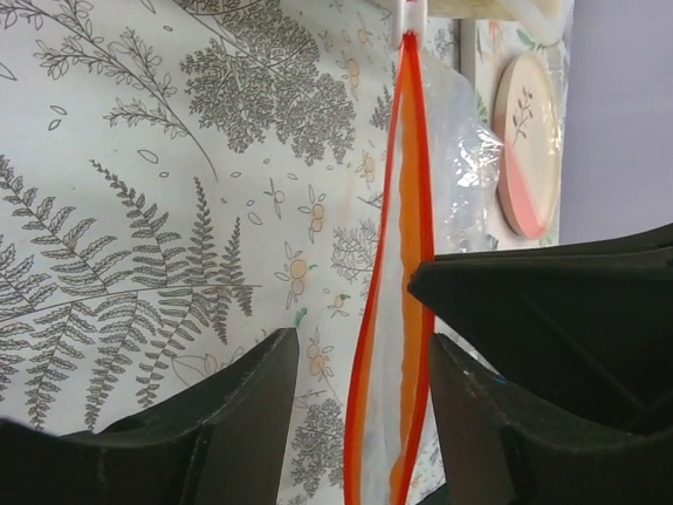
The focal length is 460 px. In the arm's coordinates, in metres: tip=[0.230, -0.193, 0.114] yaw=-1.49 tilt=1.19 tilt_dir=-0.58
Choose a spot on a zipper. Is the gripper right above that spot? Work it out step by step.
Zipper: pixel (392, 353)
Where the gripper would land: (181, 319)
Gap right in the picture ~ 0.019 m
Gap up in the picture ~ -0.008 m
Picture right, in the arm's axes = (cos(yaw), sin(yaw)) = (cos(-1.49), sin(-1.49)) = (0.081, -0.997)
Picture up, in the arm's axes = (-sin(yaw), cos(yaw)) = (0.997, 0.081)
Move = gap right * picture right + gap up * picture up = 0.019 * (0.081, -0.997) + (-0.008) * (0.997, 0.081) = (-0.006, -0.020) m
Target = tip + move = (0.230, -0.193) + (-0.006, -0.020) = (0.224, -0.213) m
Length of the move = sqrt((-0.006)**2 + (-0.020)**2) = 0.021 m
Lined up (within 0.02 m)? 0.021 >= 0.02, so no
